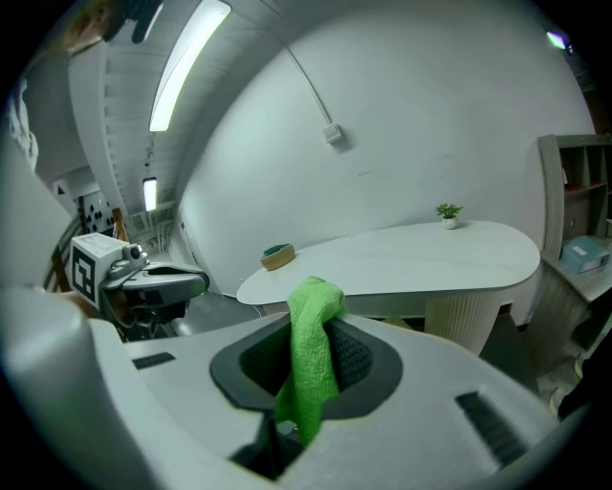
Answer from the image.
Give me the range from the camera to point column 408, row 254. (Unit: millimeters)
404mm
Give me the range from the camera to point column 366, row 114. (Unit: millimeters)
558mm
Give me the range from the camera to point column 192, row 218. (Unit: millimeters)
2305mm
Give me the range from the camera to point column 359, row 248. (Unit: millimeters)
615mm
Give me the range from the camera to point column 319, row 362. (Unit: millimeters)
73mm
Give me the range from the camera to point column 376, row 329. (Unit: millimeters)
67mm
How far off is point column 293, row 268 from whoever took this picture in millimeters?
694mm
